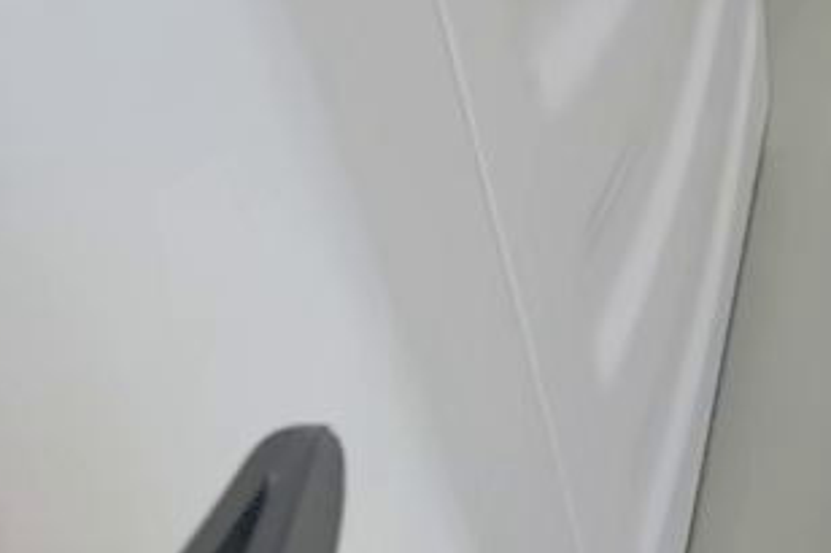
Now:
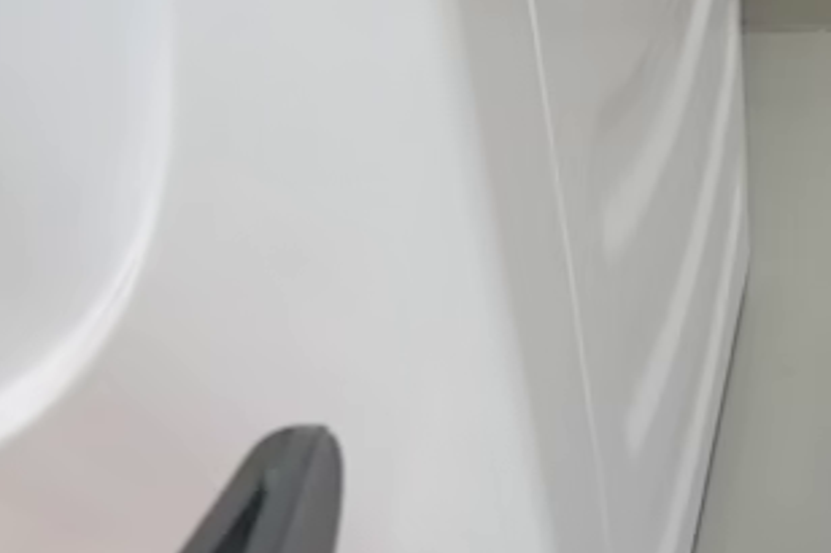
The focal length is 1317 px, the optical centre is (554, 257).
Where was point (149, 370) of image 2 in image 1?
out of view
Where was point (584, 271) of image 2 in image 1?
[506, 131]
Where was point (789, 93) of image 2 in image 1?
out of view
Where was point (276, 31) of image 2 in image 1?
out of view
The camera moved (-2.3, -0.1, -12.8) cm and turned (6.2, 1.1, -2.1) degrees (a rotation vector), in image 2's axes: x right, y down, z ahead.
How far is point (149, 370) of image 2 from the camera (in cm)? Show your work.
Match in image 1: out of view, so can't triangulate
Depth by eye ≈ 36.3 cm
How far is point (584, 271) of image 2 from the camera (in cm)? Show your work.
Match in image 1: (506, 131)
Lens distortion: small
Without the rotation = (506, 131) rotated by (-6.2, -1.1, 2.1) degrees = (483, 272)
Disparity in x = 483 − 584 = -101 px
Pixels from centre = 483 − 554 = -71 px
Depth = (focal length × move right − pixels from centre × move ahead) ÷ disparity = (1317 × (-2.3) − (-71) × (-12.8)) ÷ (-101) = (-3029.1 − 908.8) ÷ (-101) = -3937.9 ÷ (-101) = 39.0 cm
